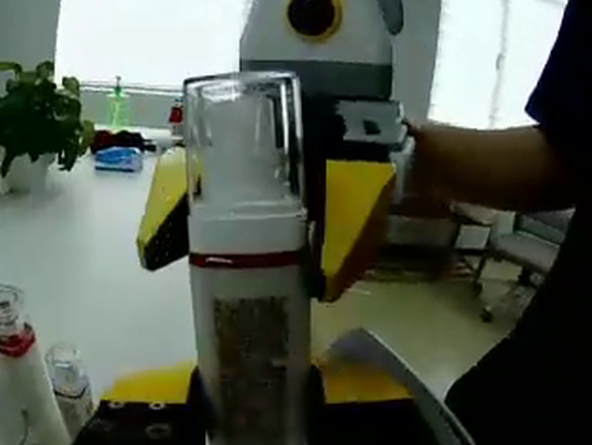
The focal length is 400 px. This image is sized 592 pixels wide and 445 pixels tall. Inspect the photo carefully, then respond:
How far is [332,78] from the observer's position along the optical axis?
183mm

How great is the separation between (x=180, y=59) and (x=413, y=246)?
2005 mm

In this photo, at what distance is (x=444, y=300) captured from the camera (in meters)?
2.279

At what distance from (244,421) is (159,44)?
8.218 feet

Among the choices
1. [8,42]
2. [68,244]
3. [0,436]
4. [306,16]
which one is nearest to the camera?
[306,16]

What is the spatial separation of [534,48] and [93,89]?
125.94 inches

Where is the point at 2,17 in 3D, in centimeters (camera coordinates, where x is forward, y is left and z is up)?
(180.4, 187.8, 130.8)

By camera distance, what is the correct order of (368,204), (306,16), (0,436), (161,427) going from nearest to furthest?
(161,427) < (368,204) < (306,16) < (0,436)

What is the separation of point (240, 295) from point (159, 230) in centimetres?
2.6

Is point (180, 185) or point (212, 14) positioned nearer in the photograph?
point (180, 185)

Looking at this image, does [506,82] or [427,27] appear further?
[506,82]

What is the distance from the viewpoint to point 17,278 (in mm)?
537

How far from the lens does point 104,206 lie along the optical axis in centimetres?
88.0

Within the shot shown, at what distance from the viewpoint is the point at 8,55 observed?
191.3 centimetres

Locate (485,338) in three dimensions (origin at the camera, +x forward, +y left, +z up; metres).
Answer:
(1.932, -1.041, -0.641)

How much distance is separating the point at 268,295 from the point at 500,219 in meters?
2.508

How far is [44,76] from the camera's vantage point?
2.811ft

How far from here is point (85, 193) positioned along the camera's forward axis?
93.5cm

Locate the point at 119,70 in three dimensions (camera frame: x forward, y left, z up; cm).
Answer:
(218.5, 109.3, 94.5)

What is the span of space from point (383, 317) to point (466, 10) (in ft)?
6.856

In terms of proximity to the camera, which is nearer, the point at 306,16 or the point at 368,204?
the point at 368,204

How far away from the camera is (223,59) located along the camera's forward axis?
227.3 centimetres

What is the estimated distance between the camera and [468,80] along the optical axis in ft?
8.189
